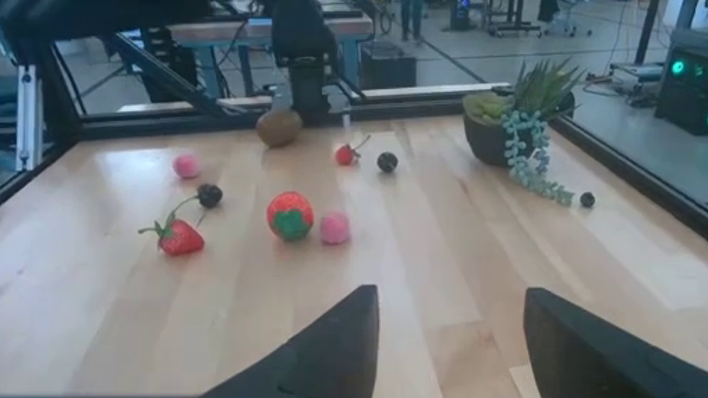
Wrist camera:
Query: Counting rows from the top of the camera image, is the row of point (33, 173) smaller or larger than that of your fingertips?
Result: smaller
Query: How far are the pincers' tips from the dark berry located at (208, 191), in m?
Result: 0.425
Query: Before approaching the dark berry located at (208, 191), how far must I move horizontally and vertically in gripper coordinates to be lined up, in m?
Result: left: 0.214 / down: 0.059
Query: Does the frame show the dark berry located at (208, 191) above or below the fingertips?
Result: above
